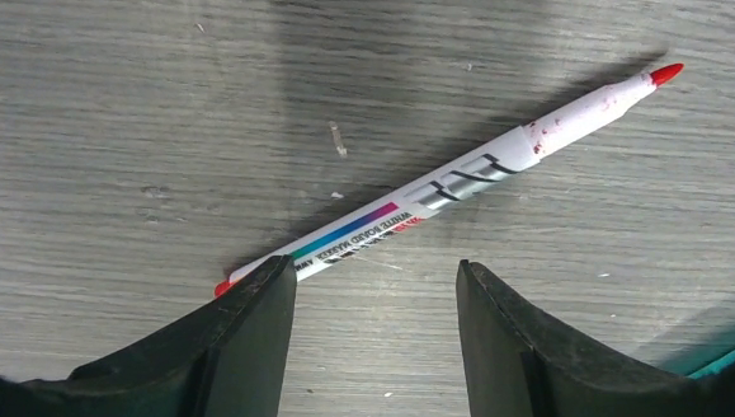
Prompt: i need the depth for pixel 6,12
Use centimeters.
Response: Roughly 11.5 cm

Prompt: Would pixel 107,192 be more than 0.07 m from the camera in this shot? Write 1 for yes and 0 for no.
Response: 1

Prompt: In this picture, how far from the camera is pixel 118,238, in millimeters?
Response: Roughly 158 mm

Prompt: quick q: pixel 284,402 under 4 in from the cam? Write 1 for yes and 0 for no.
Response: 0

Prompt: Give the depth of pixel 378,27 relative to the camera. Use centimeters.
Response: Roughly 11.6 cm

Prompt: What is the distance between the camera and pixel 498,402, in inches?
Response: Roughly 3.7 in

